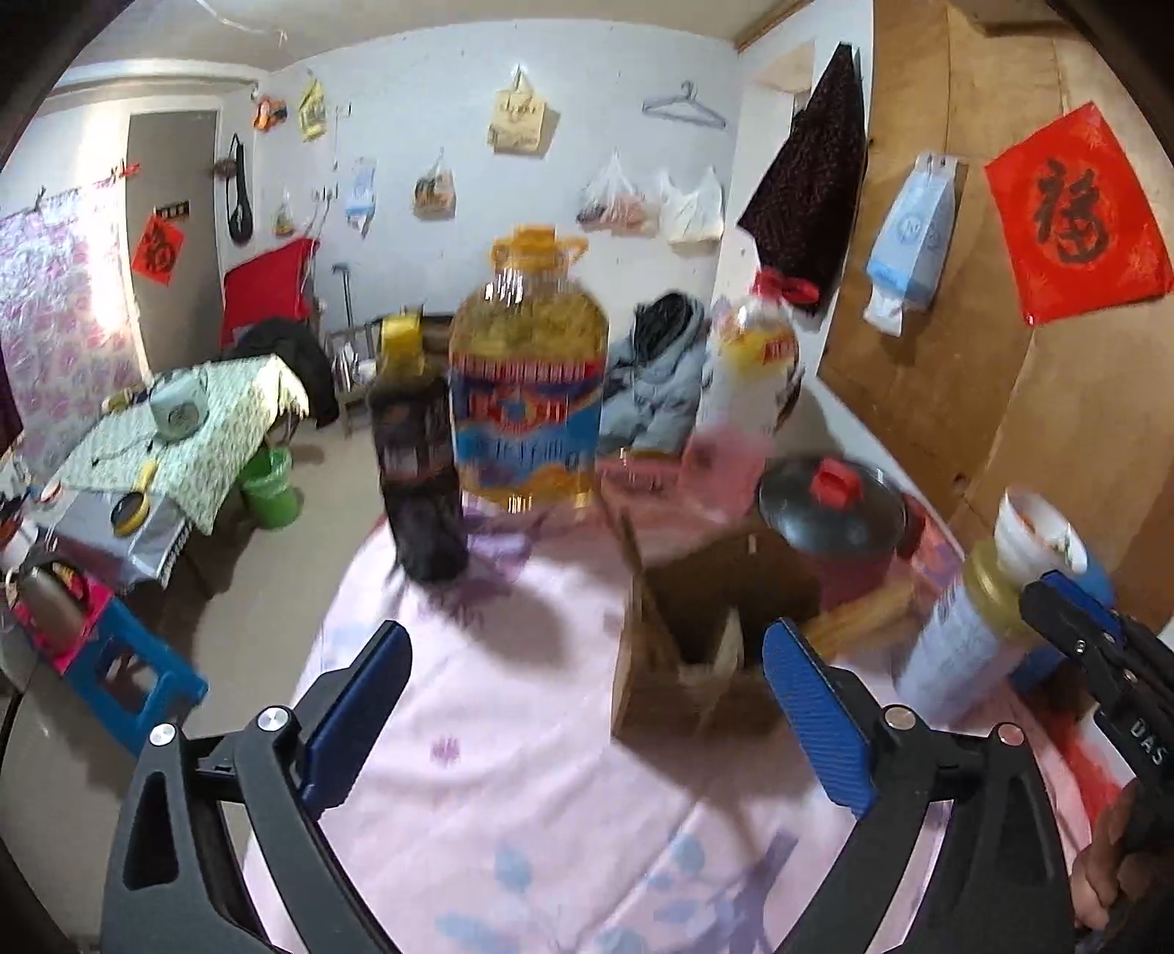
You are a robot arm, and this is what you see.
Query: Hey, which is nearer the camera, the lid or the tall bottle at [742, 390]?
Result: lid
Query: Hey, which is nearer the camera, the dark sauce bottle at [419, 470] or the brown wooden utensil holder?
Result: brown wooden utensil holder
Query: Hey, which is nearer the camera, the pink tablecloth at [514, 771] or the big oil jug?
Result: pink tablecloth
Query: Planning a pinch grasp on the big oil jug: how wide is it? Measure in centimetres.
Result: 15.7
